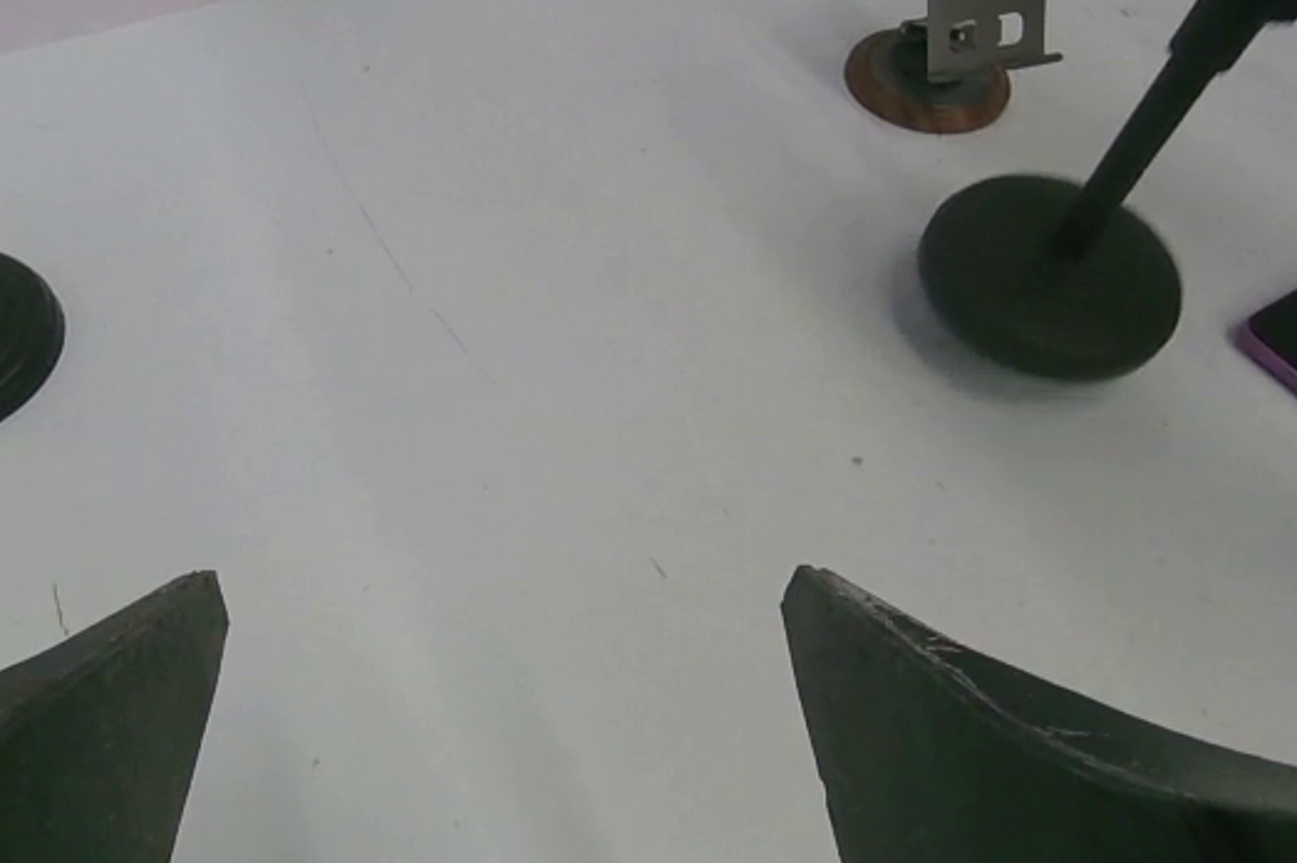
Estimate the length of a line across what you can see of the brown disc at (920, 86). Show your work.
Real span ≈ 9.1 cm
Edge pixels: (850, 60), (1001, 116)
Span in pixels = sqrt((1001 - 850)^2 + (116 - 60)^2) = 161 px
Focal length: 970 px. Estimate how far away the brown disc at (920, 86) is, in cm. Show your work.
Distance = focal length * real span / span in pixels = 970 * 9.1 / 161 = 54.8 cm
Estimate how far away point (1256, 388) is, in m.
0.45
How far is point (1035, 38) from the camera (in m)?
0.51
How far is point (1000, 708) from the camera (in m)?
0.09
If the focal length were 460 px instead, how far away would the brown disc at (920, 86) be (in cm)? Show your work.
Distance = focal length * real span / span in pixels = 460 * 9.1 / 161 = 26.0 cm
